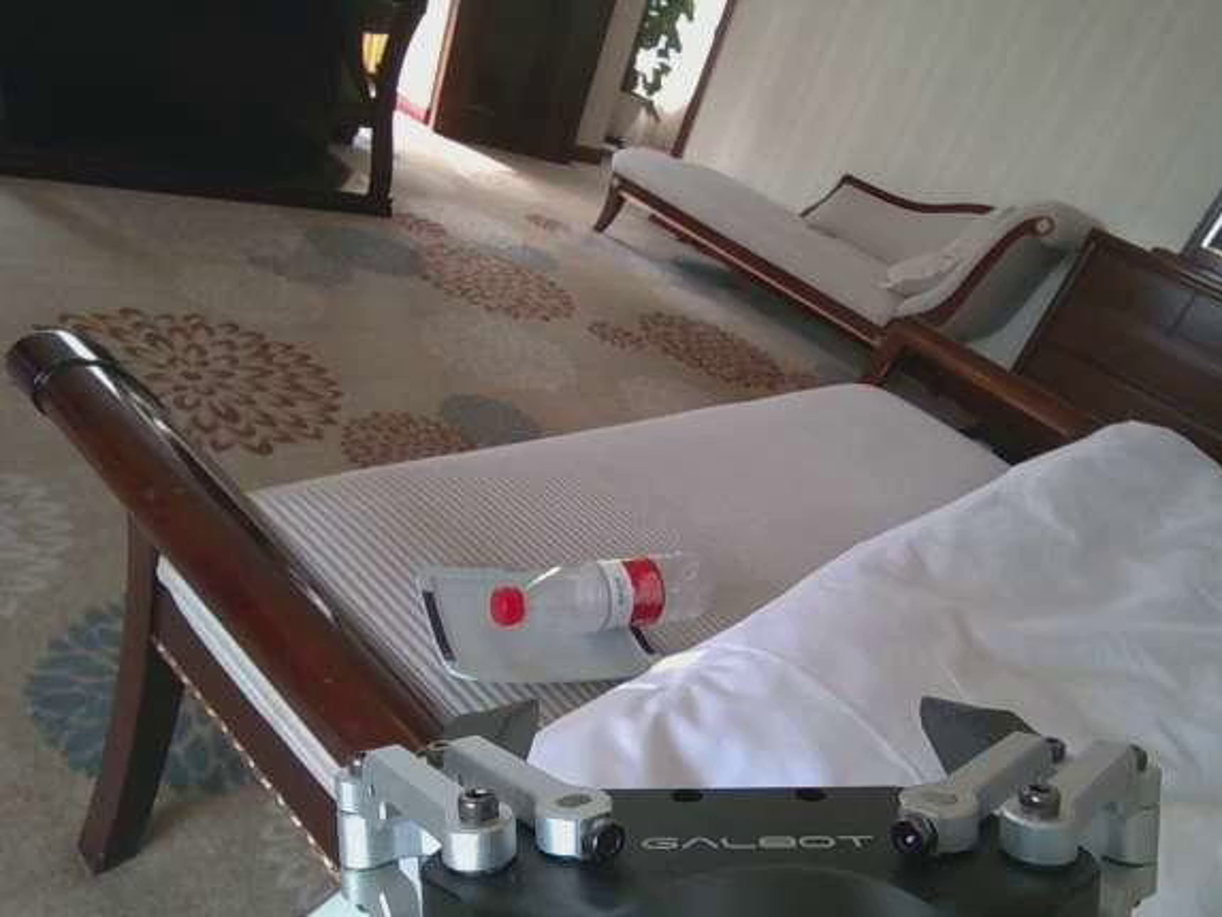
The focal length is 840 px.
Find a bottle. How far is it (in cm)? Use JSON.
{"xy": [662, 587], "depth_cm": 75.4}
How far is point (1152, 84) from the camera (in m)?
3.076
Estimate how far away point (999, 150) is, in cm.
342.1
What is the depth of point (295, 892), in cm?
93.2
